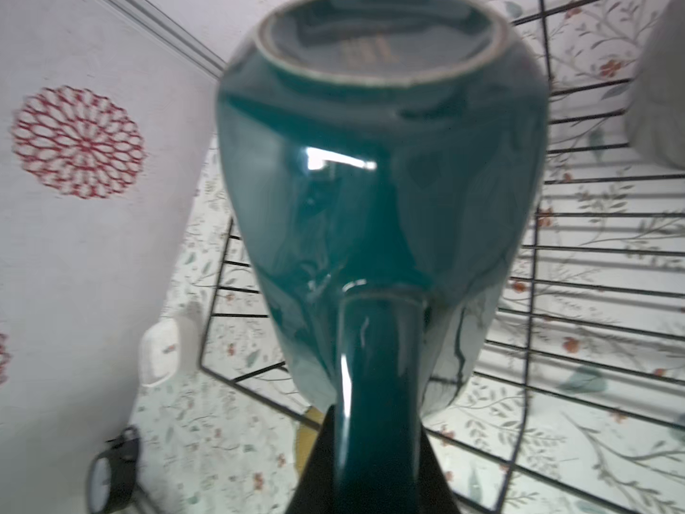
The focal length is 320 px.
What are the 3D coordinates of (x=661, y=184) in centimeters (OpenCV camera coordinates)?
(24.2, -5.1, 21.8)

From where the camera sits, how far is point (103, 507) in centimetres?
55.6

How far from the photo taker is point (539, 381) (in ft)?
0.813

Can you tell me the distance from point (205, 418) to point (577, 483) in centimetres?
47.1

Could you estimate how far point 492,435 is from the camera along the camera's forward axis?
263 millimetres

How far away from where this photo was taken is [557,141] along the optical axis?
0.267m

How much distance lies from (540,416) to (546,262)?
11.6 cm

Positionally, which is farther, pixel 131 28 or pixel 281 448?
pixel 131 28

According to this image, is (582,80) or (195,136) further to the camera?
(195,136)

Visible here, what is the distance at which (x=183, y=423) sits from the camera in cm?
53.8

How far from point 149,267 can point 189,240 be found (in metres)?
0.110

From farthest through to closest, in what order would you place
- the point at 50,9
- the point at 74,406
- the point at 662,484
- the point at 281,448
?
1. the point at 74,406
2. the point at 50,9
3. the point at 281,448
4. the point at 662,484

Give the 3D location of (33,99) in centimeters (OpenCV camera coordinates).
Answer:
(-45.9, -22.0, 51.7)

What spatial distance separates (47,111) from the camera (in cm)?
53.1

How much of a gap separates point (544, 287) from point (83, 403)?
30.95 inches

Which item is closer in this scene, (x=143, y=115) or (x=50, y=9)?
(x=50, y=9)

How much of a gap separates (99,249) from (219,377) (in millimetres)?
327

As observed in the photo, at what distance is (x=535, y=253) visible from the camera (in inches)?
10.37

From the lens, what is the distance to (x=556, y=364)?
0.794 feet

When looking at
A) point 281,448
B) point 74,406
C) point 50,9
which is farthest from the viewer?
point 74,406

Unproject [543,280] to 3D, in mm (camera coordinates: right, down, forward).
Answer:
(171, 19, 256)

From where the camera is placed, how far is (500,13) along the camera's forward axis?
320 mm

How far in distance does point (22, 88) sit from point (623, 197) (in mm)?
765
